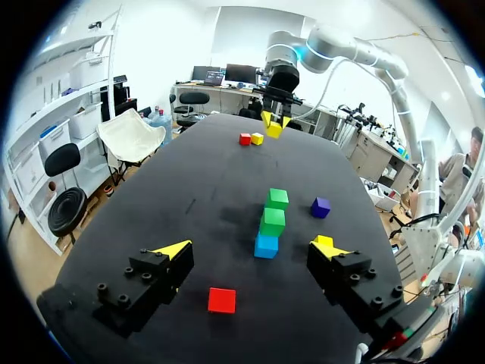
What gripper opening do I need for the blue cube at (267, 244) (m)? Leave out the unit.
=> 0.034
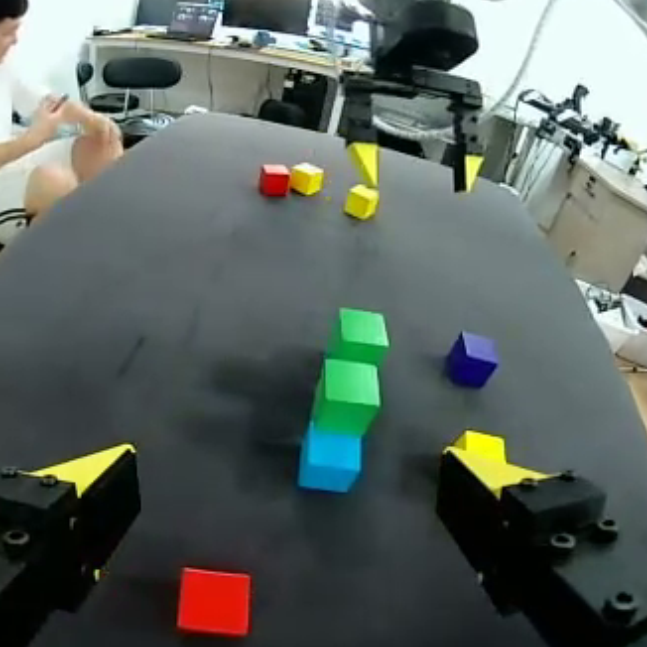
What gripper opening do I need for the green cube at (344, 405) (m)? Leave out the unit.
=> 0.035
